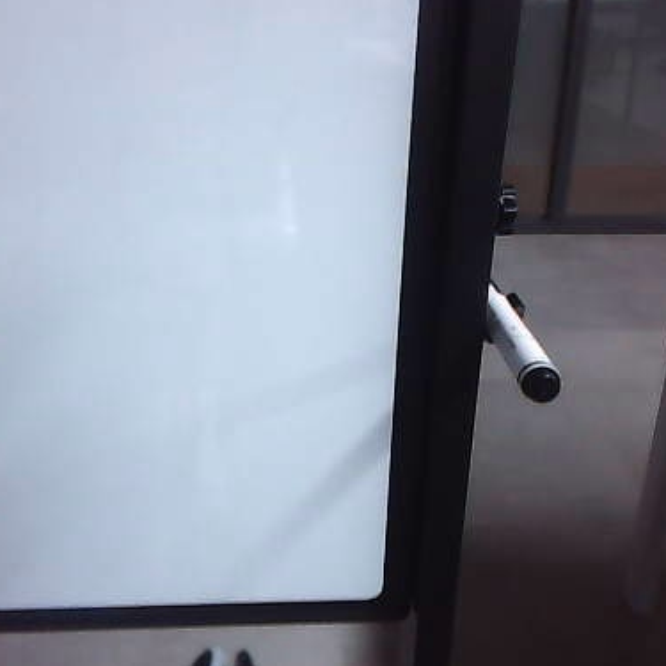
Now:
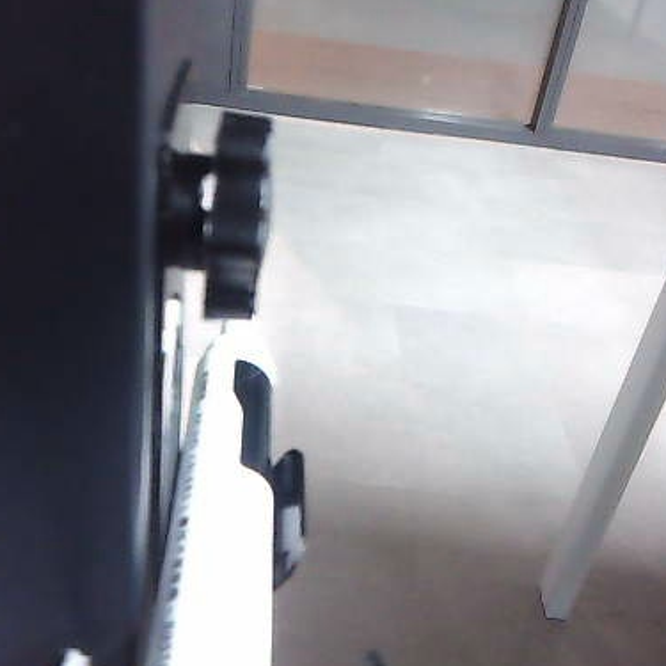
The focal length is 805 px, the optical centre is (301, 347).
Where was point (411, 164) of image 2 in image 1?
hidden
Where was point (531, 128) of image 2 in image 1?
[547, 219]
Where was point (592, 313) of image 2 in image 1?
[630, 366]
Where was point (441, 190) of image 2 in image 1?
hidden
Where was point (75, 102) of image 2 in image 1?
[491, 183]
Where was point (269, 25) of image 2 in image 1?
hidden
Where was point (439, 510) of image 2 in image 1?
[525, 539]
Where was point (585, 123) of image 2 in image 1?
[595, 208]
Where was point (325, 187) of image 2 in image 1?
hidden
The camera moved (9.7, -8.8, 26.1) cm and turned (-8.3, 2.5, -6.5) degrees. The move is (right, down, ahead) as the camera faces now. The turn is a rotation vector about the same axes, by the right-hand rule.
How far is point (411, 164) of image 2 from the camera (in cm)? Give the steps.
Same point in image 1: hidden, so can't triangulate
Estimated depth ≈ 262.4 cm
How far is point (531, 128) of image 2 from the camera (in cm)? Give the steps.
Same point in image 1: (547, 219)
Lens distortion: small
With the camera's turn undone = (547, 219) rotated by (8.3, -2.5, 6.5) degrees = (536, 126)
Disparity in x = 536 - 531 = 5 px, too small to triangulate
Estimated depth ≈ 282.3 cm
